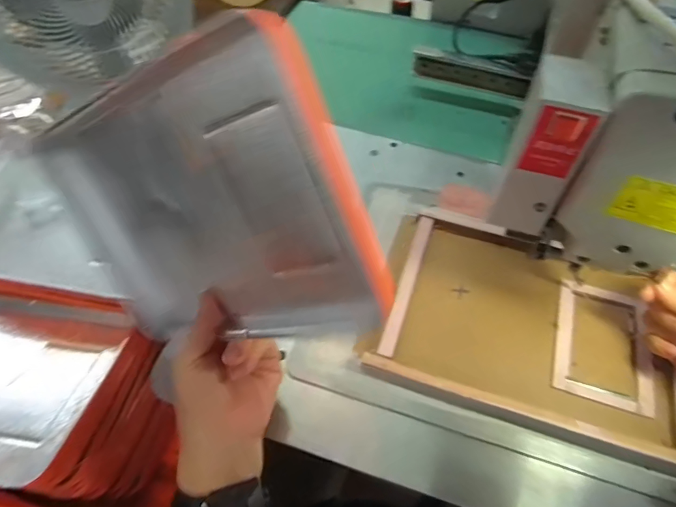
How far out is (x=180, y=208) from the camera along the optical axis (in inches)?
13.04

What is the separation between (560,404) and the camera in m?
0.376

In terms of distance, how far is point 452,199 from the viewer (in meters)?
0.507

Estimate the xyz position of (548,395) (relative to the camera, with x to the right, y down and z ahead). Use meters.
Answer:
(0.193, 0.130, 0.383)

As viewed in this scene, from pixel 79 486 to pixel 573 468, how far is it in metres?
0.469

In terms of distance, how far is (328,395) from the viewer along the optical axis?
412 millimetres

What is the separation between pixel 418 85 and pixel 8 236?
1.831 feet

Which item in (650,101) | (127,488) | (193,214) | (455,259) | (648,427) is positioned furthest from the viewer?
(127,488)

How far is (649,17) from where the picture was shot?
259mm

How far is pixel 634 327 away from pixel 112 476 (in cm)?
56.7

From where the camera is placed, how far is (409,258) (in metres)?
0.466

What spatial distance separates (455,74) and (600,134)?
0.378 m

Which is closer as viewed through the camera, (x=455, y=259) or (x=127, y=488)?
(x=455, y=259)

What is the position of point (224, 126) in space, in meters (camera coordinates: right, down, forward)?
(-0.069, -0.079, 0.278)

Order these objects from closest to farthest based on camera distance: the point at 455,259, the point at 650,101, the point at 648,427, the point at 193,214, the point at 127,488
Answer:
the point at 650,101, the point at 193,214, the point at 648,427, the point at 455,259, the point at 127,488

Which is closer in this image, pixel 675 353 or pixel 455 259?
pixel 675 353

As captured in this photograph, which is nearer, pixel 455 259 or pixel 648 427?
pixel 648 427

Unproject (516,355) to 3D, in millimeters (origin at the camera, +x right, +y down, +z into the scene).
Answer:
(173, 99, 409)

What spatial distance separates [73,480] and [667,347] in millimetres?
573

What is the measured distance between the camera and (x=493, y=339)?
1.375 feet

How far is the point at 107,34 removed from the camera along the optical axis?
24.03 inches

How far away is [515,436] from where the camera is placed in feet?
1.214

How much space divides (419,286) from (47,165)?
336 mm
